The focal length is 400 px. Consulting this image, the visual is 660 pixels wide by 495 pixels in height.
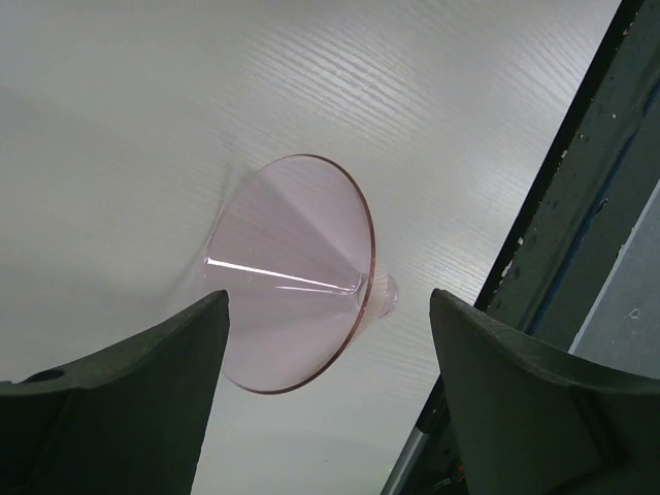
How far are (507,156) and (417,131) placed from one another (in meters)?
0.08

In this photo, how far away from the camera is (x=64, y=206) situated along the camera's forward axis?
20.0cm

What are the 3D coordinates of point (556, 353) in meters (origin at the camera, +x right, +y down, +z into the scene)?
(0.050, 0.023, 0.089)

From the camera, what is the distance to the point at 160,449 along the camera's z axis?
0.297ft

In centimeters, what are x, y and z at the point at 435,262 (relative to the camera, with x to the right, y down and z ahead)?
(7.5, 0.8, 29.5)

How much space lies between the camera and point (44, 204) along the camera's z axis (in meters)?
0.20

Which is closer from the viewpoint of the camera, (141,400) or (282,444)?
(141,400)

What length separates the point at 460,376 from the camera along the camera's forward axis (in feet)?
0.38

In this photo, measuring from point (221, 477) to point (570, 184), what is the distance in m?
0.34

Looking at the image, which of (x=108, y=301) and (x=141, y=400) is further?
(x=108, y=301)

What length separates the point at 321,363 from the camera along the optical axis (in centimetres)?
27.8

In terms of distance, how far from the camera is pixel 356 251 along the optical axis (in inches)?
10.48

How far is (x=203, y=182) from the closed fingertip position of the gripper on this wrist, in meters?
0.12

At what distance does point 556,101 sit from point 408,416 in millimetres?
269

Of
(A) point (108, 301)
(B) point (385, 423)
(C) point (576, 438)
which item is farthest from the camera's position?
(B) point (385, 423)

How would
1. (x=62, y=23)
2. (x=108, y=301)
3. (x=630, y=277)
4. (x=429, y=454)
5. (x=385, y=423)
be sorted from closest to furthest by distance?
(x=62, y=23) < (x=108, y=301) < (x=385, y=423) < (x=429, y=454) < (x=630, y=277)

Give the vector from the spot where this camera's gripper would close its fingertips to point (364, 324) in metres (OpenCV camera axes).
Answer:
(0.024, 0.034, 0.135)

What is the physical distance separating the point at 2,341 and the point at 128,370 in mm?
182

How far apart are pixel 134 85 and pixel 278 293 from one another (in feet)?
0.45

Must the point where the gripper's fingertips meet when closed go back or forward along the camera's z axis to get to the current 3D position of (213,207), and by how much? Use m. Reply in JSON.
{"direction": "forward", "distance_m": 0.078}

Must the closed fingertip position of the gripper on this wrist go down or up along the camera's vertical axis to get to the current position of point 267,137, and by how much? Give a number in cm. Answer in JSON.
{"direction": "up", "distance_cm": 8.2}

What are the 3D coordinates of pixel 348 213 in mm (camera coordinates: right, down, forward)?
(9, -23, 257)

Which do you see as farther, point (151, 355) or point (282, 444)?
point (282, 444)

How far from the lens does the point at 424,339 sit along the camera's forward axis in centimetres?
31.0

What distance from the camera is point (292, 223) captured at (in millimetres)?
246

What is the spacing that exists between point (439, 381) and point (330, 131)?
0.22 m

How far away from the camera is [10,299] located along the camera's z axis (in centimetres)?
20.1
